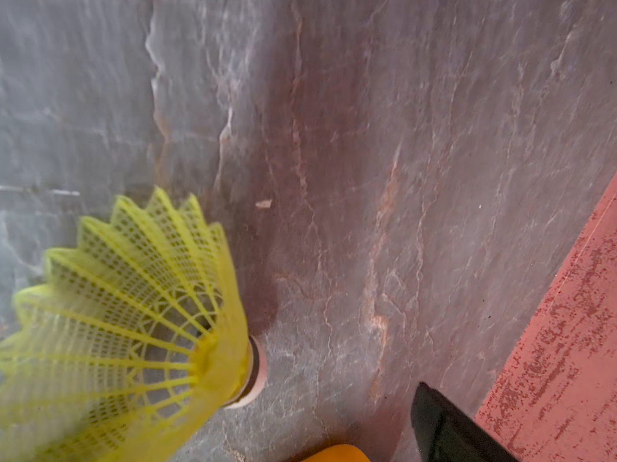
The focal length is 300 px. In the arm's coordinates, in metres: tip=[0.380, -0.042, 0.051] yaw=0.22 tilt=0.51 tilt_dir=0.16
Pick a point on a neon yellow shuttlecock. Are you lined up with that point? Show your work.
Neon yellow shuttlecock: at (125, 360)
Where the gripper would land: (227, 328)
Error right in the picture ≈ -0.038 m
Error up in the picture ≈ 0.006 m, ignoring height (the point only appears below the landing spot because of the viewpoint)
Picture right, in the arm's axes = (cos(yaw), sin(yaw)) = (cos(0.22), sin(0.22)) = (0.976, 0.218)
Picture up, in the arm's axes = (-sin(yaw), cos(yaw)) = (-0.218, 0.976)
Move = error right · picture right + error up · picture up = -0.038 · (0.976, 0.218) + 0.006 · (-0.218, 0.976) = (-0.038, -0.002) m
New position = tip + move = (0.380, -0.042) + (-0.038, -0.002) = (0.342, -0.044) m
Distance to move = √((-0.038)² + (-0.002)²) = 0.038 m
Lined up (within 0.02 m)? 0.038 ≥ 0.02, so no
